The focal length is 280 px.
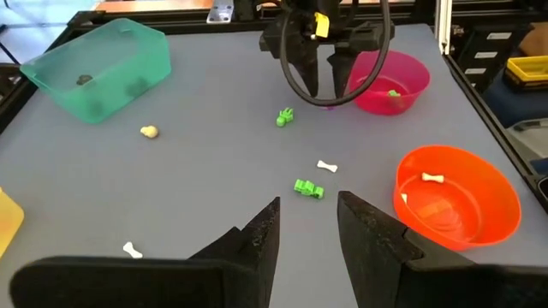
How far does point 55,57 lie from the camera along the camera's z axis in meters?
0.436

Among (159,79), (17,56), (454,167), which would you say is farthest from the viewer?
(17,56)

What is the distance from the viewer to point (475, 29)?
0.579m

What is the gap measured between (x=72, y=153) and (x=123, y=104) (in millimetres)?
106

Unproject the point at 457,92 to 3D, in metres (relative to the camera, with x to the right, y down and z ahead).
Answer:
(0.293, -0.103, 0.443)

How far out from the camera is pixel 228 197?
0.336 metres

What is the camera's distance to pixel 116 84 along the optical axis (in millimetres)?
417

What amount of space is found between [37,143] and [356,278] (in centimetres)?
49.3

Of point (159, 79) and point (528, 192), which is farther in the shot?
point (159, 79)

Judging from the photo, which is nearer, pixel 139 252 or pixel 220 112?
pixel 139 252

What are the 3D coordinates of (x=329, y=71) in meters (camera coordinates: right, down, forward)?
(0.093, -0.150, 0.486)

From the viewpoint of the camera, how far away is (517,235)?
0.973 ft

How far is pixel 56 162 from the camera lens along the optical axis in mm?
376

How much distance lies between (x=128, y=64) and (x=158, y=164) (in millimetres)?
172

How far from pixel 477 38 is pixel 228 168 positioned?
611 mm

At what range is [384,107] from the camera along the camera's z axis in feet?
1.323

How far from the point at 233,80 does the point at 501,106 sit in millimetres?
929

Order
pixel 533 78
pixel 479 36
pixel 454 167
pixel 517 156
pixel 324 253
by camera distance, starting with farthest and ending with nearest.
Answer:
1. pixel 533 78
2. pixel 479 36
3. pixel 517 156
4. pixel 454 167
5. pixel 324 253

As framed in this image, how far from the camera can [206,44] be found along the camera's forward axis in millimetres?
553

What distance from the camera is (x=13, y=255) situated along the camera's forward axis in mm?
298

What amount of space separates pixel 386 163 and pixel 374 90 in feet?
0.495

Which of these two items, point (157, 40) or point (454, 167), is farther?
point (157, 40)

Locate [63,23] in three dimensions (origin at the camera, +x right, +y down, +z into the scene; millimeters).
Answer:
(-1970, -1235, 2537)
